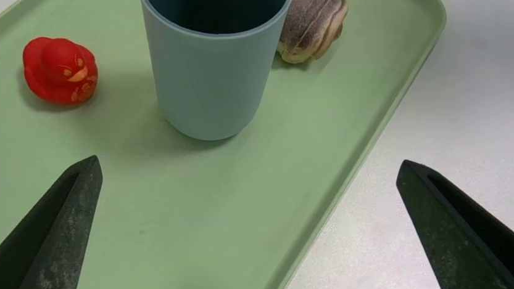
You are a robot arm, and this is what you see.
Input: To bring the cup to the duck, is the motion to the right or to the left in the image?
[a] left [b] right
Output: [a] left
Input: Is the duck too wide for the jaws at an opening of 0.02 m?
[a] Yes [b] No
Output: [a] Yes
